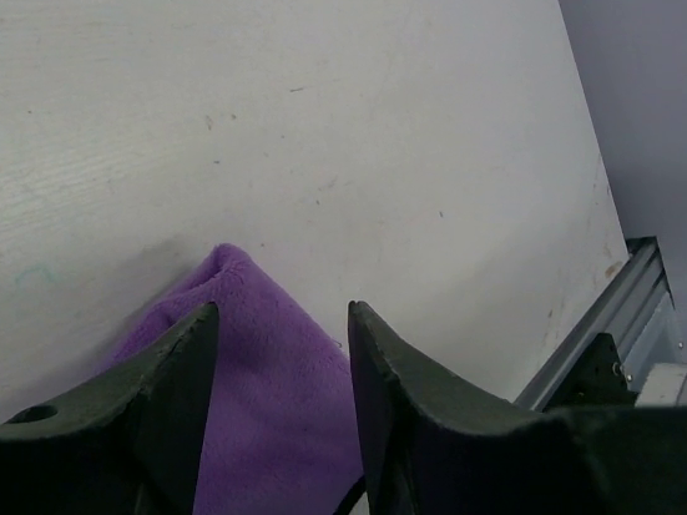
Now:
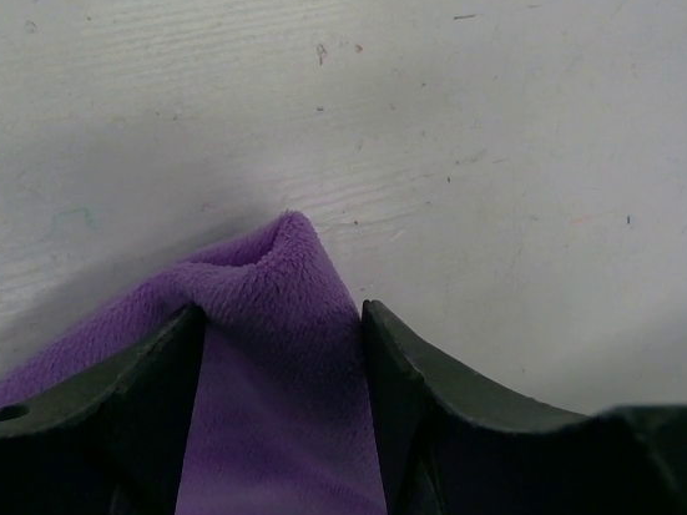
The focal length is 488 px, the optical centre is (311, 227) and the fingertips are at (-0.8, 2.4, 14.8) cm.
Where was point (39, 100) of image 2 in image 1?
out of view
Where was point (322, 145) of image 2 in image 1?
[225, 189]
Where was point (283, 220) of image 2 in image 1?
[218, 247]
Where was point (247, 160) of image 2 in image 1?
[172, 207]
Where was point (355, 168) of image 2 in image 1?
[253, 204]
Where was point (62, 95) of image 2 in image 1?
[14, 172]
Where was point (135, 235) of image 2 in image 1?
[90, 282]
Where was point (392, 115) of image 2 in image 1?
[267, 161]
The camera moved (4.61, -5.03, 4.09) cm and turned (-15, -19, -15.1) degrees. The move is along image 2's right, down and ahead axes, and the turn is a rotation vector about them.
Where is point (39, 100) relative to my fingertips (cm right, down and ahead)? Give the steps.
In image 1: out of view, so can't triangulate
Depth by eye ≈ 15.6 cm
Right of the camera = (x − centre x) × depth ÷ focal length = (39 − 311) × 15.6 ÷ 488 = -8.7 cm
Down from the camera = (y − centre y) × depth ÷ focal length = (100 − 227) × 15.6 ÷ 488 = -4.1 cm
Offset = (right, down, depth) − fingertips = (-8.7, -4.1, 15.6) − (-0.8, 2.4, 14.8) = (-7.9, -6.5, 0.8) cm
Between the fingers? no
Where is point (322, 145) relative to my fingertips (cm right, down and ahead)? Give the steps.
In image 1: (225, 189)
Lens distortion: small
With the camera's turn undone = (225, 189) rotated by (15, 19, 15.1) degrees = (419, 54)
Parallax in x = 419 − 322 = 97 px
Pixels from centre = 419 − 311 = 108 px
Depth = (focal length × move right − pixels from centre × move ahead) ÷ parallax = (488 × 4.61 − 108 × 4.09) ÷ 97 = (2249.68 − 441.72) ÷ 97 = 1807.96 ÷ 97 = 18.6 cm
Right of the camera = (x − centre x) × depth ÷ focal length = (322 − 311) × 18.6 ÷ 488 = 0.4 cm
Down from the camera = (y − centre y) × depth ÷ focal length = (145 − 227) × 18.6 ÷ 488 = -3.1 cm
Offset = (right, down, depth) − fingertips = (0.4, -3.1, 18.6) − (-0.8, 2.4, 14.8) = (1.2, -5.5, 3.8) cm
Between the fingers? no
